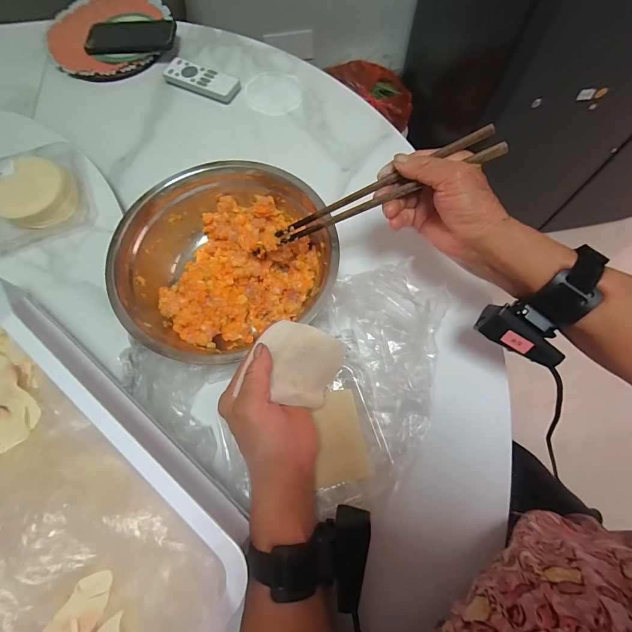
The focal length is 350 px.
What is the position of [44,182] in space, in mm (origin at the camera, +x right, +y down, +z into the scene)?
(-318, -156, 410)

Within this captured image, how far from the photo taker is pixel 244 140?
1.646 ft

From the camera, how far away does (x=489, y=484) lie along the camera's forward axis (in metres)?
0.348

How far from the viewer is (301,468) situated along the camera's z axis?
0.275 meters

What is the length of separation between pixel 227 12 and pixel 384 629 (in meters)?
1.452

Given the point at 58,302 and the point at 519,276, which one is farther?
the point at 58,302

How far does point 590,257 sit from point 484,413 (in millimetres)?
182

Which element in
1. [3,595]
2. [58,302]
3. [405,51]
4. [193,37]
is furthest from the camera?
[405,51]

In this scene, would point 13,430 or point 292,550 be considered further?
point 13,430

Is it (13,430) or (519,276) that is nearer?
(519,276)

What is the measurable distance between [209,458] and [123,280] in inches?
7.91

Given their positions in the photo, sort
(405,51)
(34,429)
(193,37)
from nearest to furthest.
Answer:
(34,429) < (193,37) < (405,51)

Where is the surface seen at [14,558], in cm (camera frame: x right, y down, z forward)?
(-22.2, 17.9, 25.8)

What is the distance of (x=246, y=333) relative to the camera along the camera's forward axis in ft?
1.288

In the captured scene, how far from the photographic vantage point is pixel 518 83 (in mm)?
760

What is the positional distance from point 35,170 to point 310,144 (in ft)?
1.123

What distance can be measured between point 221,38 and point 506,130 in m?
0.672

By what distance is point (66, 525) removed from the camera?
26.7 centimetres

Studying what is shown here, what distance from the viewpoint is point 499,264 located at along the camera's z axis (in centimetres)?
29.0

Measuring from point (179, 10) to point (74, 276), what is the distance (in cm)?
88.1

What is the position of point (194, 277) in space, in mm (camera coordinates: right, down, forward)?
(-130, -42, 374)

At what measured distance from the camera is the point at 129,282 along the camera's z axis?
367mm

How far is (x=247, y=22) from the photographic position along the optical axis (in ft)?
3.603
